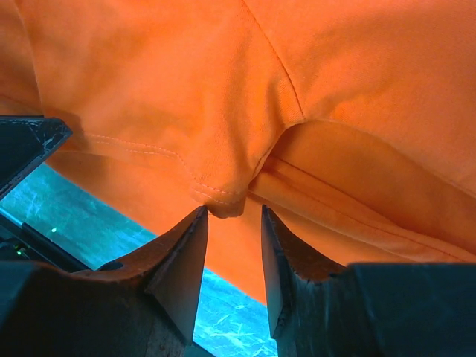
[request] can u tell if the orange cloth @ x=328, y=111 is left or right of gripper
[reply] I'm going with right.
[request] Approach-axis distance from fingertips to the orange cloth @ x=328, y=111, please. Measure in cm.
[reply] I'd say 1.3 centimeters.
